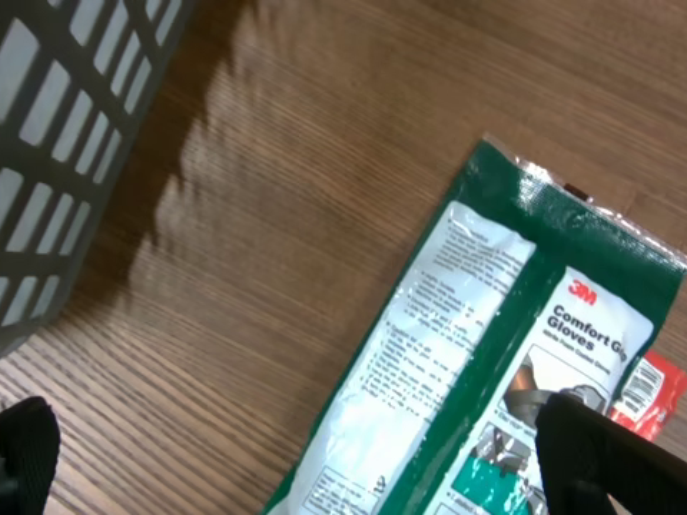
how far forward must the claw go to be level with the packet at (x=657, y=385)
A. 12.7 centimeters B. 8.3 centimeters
A.
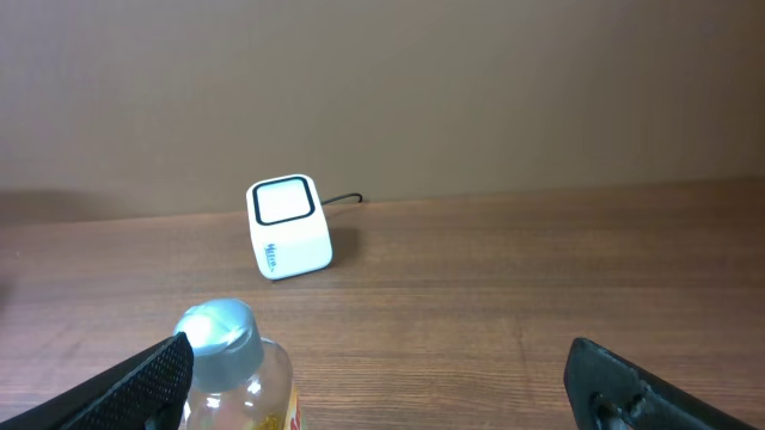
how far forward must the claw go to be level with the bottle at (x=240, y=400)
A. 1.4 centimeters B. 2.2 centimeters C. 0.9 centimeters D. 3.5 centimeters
D.
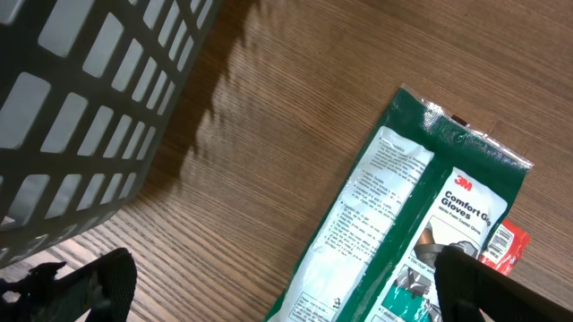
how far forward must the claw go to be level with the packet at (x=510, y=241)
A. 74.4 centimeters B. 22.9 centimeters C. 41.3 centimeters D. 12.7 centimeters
D.
